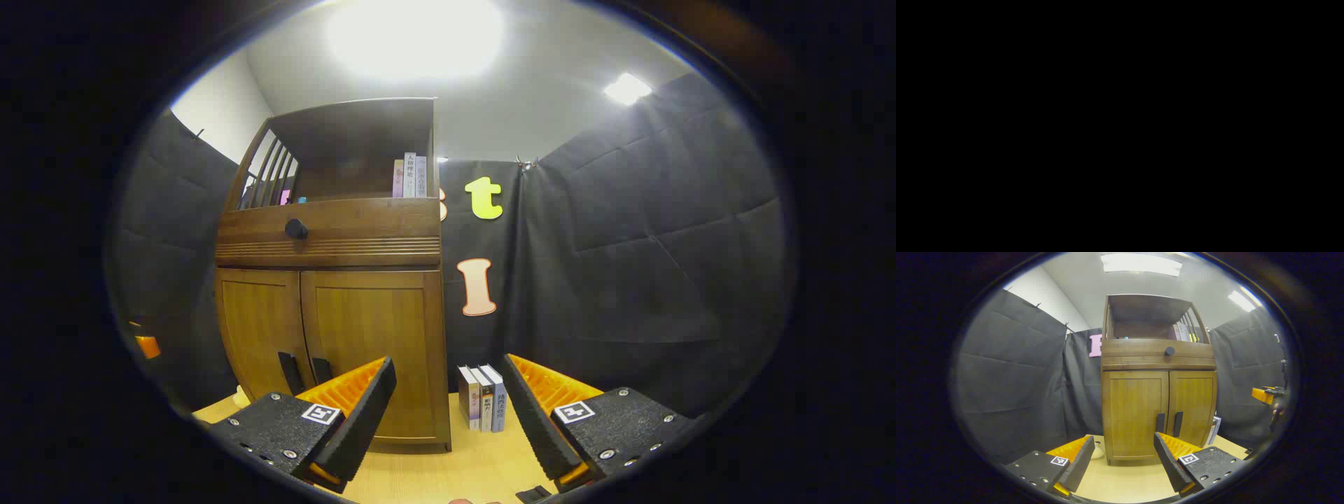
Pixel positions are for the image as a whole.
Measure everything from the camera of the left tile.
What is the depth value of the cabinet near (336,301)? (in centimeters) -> 36.7
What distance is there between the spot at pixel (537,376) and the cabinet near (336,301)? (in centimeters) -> 36.7
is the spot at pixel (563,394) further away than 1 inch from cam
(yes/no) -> Yes
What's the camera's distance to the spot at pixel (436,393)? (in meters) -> 0.374
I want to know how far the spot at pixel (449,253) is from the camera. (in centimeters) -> 111.0
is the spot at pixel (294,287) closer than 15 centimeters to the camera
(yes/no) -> No
